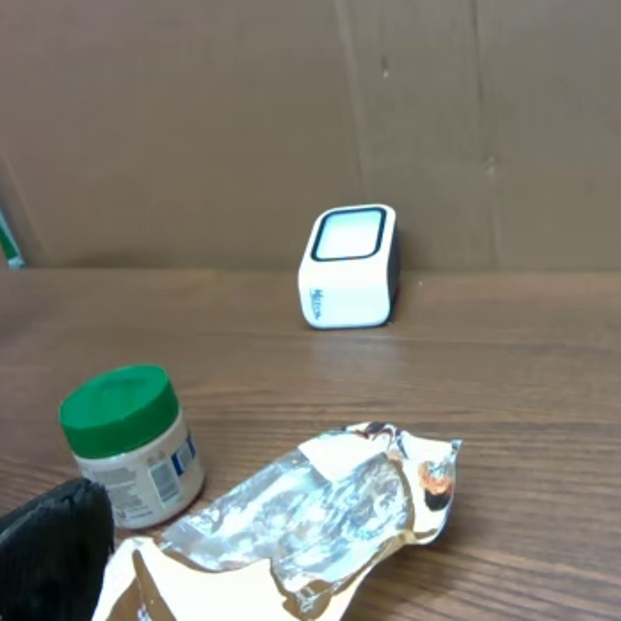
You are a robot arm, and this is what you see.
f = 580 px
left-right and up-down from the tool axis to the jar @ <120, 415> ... Left by 15.6cm; down by 12.7cm.
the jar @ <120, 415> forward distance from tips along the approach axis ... 19.9cm.
